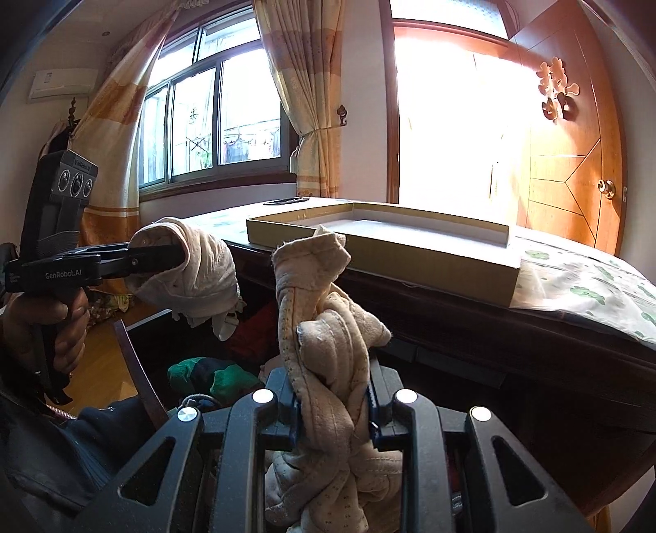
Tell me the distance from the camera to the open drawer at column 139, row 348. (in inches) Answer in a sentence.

The photo places the open drawer at column 139, row 348 at a depth of 9.5 inches.

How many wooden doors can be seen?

One.

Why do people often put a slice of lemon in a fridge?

It can help to reduce unpleasant smells inside the fridge.

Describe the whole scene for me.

A black gripper in the foreground is holding a cream-coloured cloth item near an open drawer in a dark wooden piece of furniture. On the left, a person's hand holds another black gripper that has a similar cloth item. Behind them are a shallow open box on a covered tabletop, a window with patterned curtains and an open wooden door with bright light coming in.

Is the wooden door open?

Yes, it's open.

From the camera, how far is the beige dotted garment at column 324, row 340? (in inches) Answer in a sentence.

From where the picture was taken, the beige dotted garment at column 324, row 340 is about 3.4 inches away.

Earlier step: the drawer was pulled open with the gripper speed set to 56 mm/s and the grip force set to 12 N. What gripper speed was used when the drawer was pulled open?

The gripper speed was 56 mm/s.

